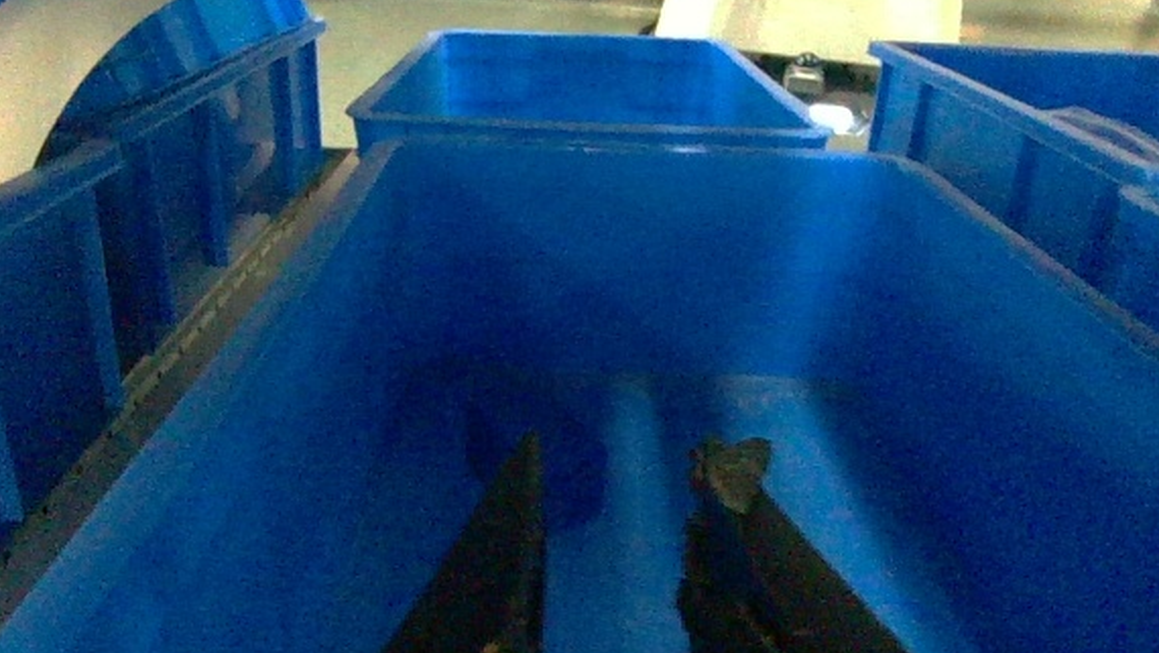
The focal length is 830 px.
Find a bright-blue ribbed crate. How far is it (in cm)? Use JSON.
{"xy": [537, 88], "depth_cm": 93.5}
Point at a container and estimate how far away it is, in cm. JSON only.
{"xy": [220, 538], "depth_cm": 23.2}
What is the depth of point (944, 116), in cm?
75.8
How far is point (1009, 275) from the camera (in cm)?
37.6
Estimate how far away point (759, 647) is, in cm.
7.7
